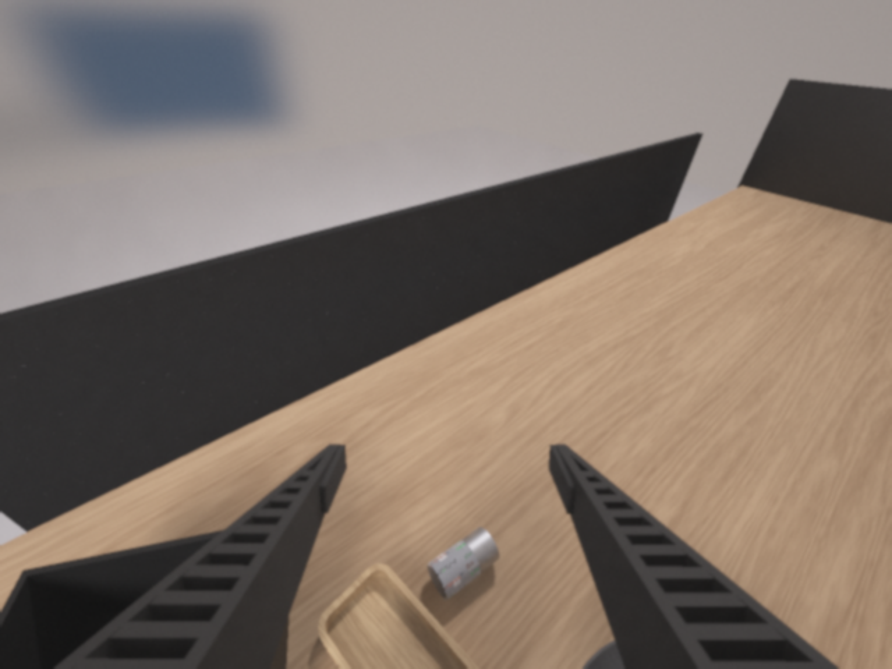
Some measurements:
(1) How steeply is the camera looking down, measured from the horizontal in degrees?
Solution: 38°
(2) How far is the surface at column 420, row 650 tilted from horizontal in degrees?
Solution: 0°
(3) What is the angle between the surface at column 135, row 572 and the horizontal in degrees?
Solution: 90°
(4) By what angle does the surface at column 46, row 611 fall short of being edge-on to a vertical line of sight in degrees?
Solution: 0°
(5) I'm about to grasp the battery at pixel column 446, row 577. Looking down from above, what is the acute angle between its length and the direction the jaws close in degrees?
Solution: 35°
